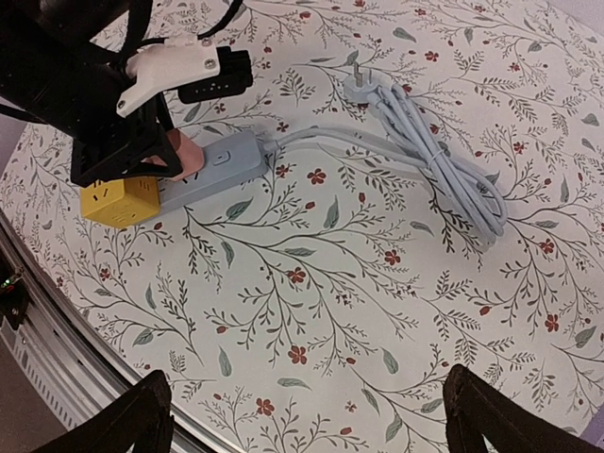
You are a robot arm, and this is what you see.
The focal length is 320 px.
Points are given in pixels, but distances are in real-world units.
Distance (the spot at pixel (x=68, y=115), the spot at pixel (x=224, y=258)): 0.195 metres.
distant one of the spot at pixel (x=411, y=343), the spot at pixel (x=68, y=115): The spot at pixel (x=411, y=343).
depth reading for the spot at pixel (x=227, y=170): 0.298 metres.
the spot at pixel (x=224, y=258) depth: 0.309 metres.
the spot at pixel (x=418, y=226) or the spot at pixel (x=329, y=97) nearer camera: The spot at pixel (x=418, y=226).
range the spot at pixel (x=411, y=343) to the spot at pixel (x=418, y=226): 0.105 metres.
